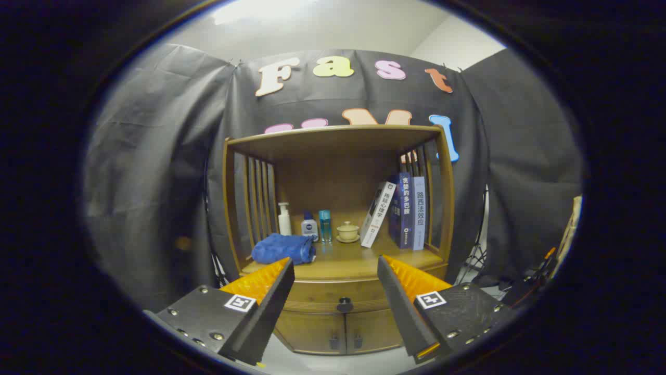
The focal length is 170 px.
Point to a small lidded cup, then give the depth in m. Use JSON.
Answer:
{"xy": [347, 232], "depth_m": 0.582}

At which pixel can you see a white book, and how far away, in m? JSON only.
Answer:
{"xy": [378, 214], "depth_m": 0.525}

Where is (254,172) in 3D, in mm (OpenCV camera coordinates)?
(-265, -82, 502)

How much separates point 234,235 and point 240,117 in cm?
73.6

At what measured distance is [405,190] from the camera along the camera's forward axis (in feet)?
1.57

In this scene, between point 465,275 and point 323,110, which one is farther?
point 465,275

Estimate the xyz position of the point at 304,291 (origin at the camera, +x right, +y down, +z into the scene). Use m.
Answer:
(-0.077, 0.267, 0.339)

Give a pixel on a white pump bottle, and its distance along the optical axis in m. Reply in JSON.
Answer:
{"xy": [284, 219], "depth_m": 0.609}

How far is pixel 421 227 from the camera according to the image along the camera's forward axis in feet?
1.47

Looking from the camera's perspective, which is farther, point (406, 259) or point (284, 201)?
point (284, 201)

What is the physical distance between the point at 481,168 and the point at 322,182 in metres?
0.94

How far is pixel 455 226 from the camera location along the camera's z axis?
2.466 ft

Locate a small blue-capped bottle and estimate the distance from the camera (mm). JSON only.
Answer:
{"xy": [309, 226], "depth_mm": 624}

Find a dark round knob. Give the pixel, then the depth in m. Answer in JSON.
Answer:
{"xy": [344, 304], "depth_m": 0.318}

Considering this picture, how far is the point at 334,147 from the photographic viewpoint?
0.50 meters

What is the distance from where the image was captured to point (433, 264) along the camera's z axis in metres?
0.35

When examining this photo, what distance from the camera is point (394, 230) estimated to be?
57.0 cm

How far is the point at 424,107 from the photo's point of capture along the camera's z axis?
0.73 metres

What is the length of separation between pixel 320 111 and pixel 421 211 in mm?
662

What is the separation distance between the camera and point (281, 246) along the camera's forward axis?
432mm

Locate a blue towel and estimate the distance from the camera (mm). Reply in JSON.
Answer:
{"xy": [284, 249], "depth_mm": 420}

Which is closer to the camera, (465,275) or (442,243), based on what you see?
(442,243)

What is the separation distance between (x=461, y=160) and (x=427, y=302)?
3.174ft
